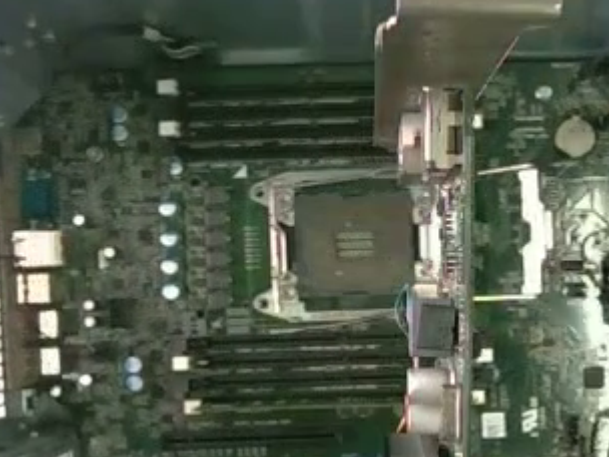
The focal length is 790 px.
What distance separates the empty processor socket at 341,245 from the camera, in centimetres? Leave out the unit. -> 40.1
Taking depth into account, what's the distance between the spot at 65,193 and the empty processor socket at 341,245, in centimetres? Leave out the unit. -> 14.1
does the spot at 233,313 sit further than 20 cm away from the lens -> yes
